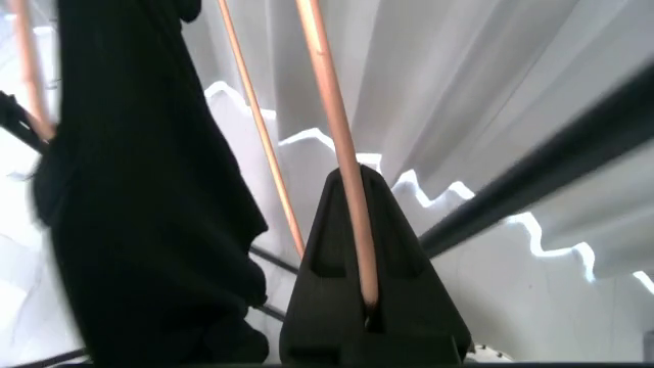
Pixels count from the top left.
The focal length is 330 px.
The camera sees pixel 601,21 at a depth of 0.58 metres.
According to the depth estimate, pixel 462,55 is 0.77 metres from the camera.
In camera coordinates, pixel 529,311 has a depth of 1.08 metres.
